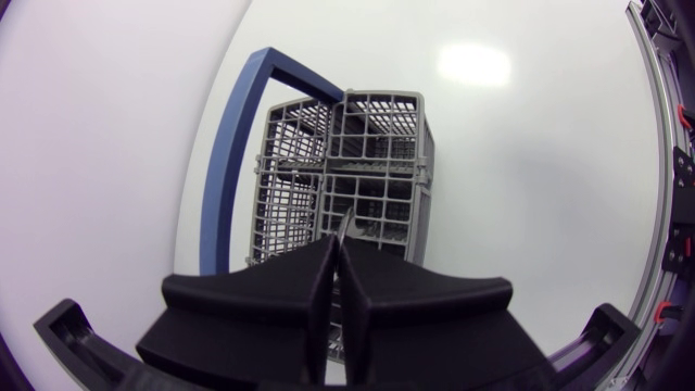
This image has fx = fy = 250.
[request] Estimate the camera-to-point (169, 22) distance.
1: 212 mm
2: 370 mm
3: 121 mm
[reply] 2
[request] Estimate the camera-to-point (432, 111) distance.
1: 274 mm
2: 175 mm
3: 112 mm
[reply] 1
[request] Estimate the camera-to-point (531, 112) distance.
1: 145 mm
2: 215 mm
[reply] 2
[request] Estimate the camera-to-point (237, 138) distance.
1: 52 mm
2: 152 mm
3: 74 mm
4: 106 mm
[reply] 4
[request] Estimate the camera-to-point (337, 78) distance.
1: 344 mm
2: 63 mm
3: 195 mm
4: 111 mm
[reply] 1
